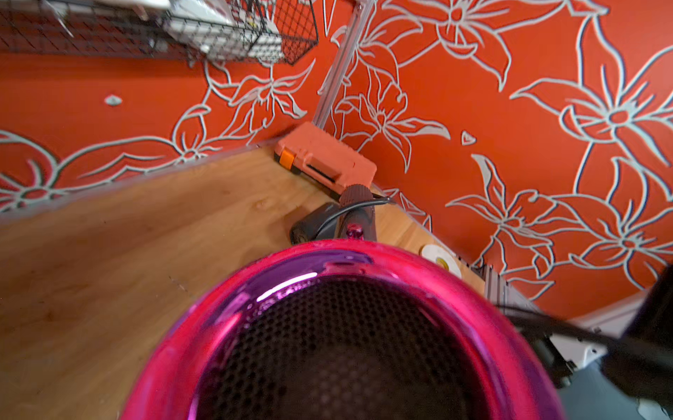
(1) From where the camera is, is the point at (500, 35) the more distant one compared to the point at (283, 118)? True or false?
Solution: False.
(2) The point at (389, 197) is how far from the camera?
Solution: 80.9 centimetres.
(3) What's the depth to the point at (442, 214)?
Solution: 74.3 centimetres.
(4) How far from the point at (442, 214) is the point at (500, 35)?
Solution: 44.7 centimetres.
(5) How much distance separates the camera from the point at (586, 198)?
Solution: 55.9 centimetres.
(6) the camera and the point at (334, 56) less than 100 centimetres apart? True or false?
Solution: True.
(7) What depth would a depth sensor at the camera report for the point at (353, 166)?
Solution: 71.0 centimetres.
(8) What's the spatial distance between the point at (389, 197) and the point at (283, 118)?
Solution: 41.5 centimetres.
